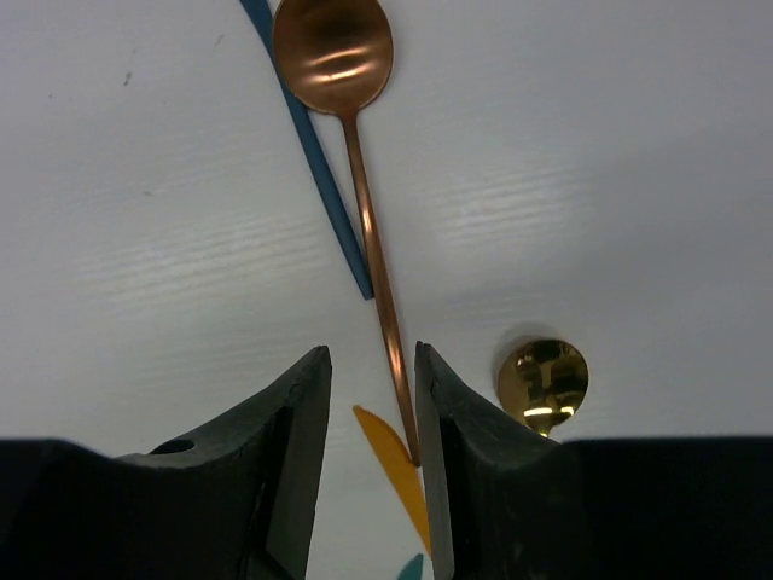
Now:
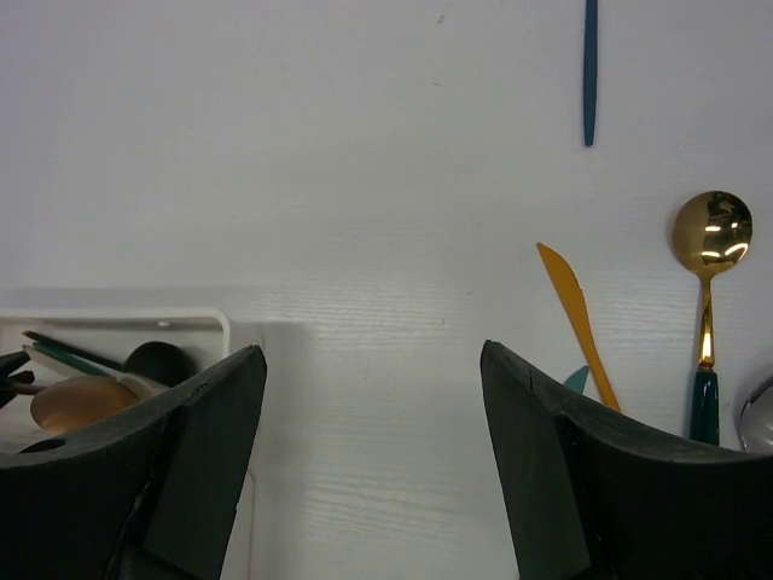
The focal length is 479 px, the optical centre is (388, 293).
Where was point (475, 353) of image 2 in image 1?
hidden
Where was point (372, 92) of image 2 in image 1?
[46, 212]
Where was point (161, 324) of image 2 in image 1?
out of view
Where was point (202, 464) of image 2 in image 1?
on the gripper
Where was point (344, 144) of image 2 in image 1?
[27, 300]
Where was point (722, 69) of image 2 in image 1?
[537, 149]
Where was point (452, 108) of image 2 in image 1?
[176, 230]
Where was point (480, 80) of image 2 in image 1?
[208, 182]
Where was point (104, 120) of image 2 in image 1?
out of view
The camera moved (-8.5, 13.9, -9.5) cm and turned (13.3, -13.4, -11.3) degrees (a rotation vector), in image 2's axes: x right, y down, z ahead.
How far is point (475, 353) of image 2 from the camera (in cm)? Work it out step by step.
Match in image 1: hidden, so can't triangulate
Depth ≈ 30.2 cm
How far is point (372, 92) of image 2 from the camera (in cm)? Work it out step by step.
Match in image 1: (46, 212)
Lens distortion: small
With the camera's turn undone = (46, 212) rotated by (-13.3, 13.4, 11.3) degrees = (207, 280)
Shift in y = 280 − 92 = 188 px
Pixels from centre = 280 − 293 = -13 px
Depth = (focal length × move down − pixels from centre × move ahead) ÷ shift = (479 × 13.9 − (-13) × (-9.5)) ÷ 188 = (6658.1 − 123.5) ÷ 188 = 6534.6 ÷ 188 = 34.8 cm
